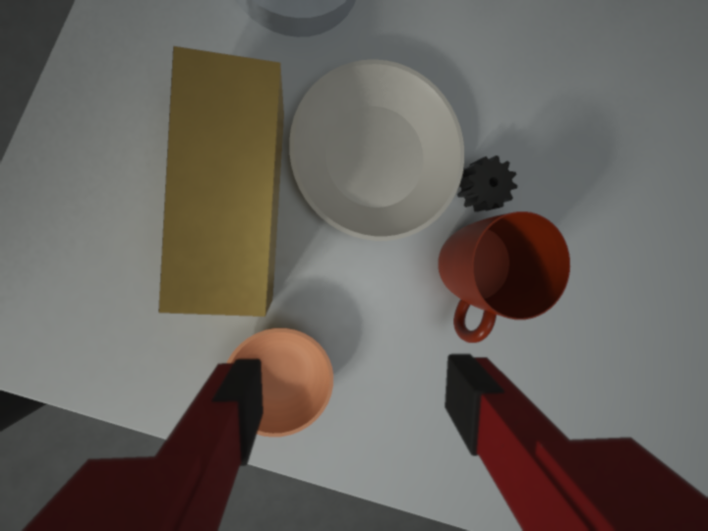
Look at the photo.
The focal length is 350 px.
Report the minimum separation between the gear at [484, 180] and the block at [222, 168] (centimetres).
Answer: ~15.5 cm
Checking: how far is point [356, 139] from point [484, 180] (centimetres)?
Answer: ~11.4 cm
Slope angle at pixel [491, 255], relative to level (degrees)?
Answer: ~0 deg
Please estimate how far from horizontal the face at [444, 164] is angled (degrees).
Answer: ~34 deg
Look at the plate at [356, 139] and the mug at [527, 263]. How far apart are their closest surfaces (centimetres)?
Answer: ~2.0 cm
